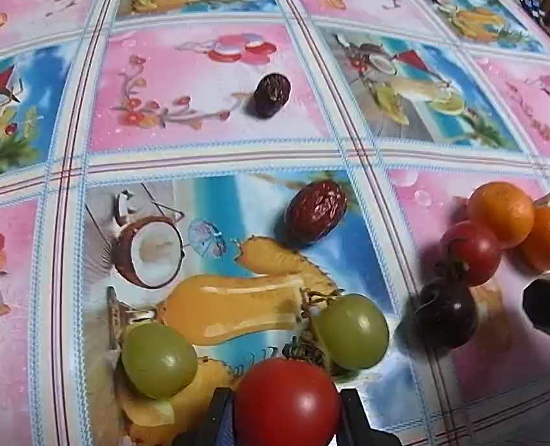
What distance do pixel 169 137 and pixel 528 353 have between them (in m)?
0.205

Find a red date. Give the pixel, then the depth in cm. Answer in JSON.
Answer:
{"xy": [317, 209], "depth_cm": 15.8}

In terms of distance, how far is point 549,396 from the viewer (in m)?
0.144

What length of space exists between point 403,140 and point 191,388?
17.1cm

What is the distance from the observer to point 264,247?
0.539 ft

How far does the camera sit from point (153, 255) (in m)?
0.155

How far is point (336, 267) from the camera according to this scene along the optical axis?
0.164 meters

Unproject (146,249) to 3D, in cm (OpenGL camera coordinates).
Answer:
(-5.2, -0.9, -15.6)

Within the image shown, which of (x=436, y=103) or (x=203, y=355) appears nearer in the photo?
(x=203, y=355)

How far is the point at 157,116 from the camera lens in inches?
7.79

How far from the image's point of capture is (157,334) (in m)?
0.120

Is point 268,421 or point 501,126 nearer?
point 268,421

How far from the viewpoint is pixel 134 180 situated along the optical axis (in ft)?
0.570

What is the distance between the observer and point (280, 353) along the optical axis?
5.53 inches

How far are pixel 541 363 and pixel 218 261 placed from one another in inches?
6.33

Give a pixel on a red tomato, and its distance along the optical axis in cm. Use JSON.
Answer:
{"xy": [288, 422], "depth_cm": 9.0}

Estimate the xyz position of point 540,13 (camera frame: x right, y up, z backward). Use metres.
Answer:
(1.249, 1.106, -1.429)

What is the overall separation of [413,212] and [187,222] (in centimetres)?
10.7

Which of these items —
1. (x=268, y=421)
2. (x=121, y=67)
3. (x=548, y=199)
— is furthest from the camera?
(x=121, y=67)

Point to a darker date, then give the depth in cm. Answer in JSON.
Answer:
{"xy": [272, 95], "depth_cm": 19.9}
